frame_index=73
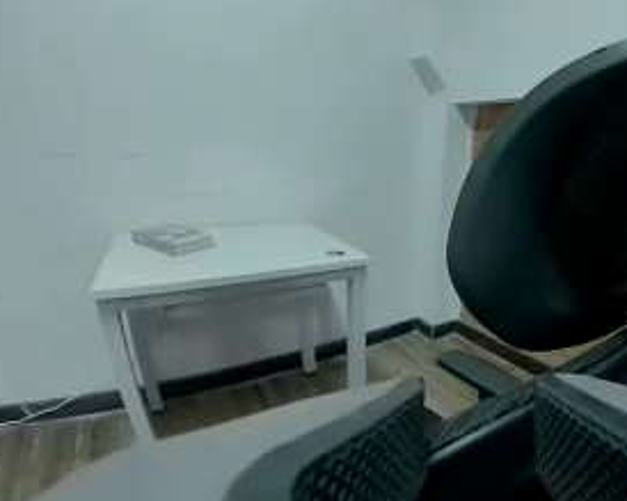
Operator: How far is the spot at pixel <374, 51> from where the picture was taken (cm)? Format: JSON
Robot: {"value_cm": 160}
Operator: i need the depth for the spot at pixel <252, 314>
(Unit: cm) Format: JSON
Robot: {"value_cm": 176}
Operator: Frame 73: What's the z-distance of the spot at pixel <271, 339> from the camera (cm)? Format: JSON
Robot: {"value_cm": 183}
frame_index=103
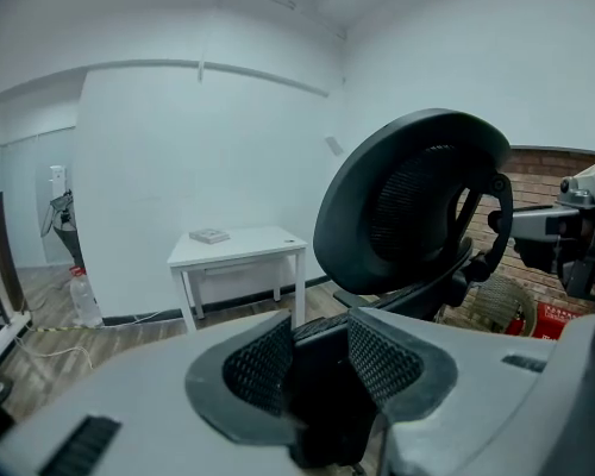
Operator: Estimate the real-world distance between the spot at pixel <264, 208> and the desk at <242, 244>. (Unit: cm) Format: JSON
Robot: {"value_cm": 58}
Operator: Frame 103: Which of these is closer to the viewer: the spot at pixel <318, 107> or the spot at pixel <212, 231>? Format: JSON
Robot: {"value": "spot at pixel <212, 231>"}
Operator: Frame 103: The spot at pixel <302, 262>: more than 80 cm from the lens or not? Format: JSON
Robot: {"value": true}
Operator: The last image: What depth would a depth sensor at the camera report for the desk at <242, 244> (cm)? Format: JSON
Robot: {"value_cm": 113}
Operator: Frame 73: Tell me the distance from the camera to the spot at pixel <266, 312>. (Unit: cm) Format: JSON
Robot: {"value_cm": 178}
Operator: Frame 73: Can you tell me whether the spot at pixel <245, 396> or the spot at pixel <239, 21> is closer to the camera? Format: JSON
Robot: {"value": "spot at pixel <239, 21>"}
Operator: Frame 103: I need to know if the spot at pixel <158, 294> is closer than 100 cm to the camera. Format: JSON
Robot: {"value": false}
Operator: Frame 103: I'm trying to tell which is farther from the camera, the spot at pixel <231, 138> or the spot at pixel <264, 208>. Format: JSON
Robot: {"value": "spot at pixel <264, 208>"}
